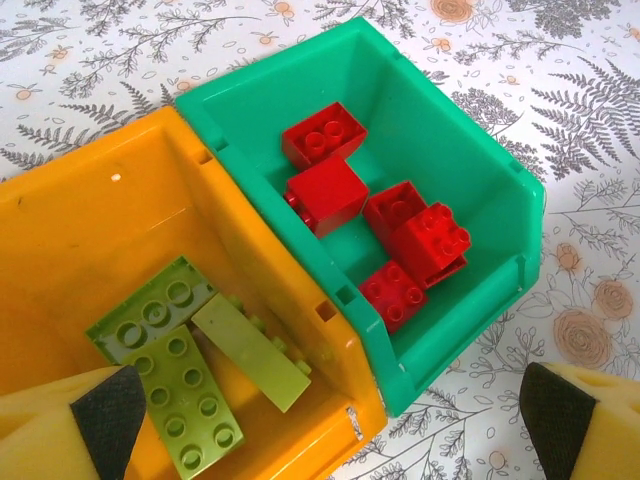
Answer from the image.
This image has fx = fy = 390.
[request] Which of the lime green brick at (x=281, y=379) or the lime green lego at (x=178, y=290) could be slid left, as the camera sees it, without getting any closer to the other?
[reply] the lime green lego
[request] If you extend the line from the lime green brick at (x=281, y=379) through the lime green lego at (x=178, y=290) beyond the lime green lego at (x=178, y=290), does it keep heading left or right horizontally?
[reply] left
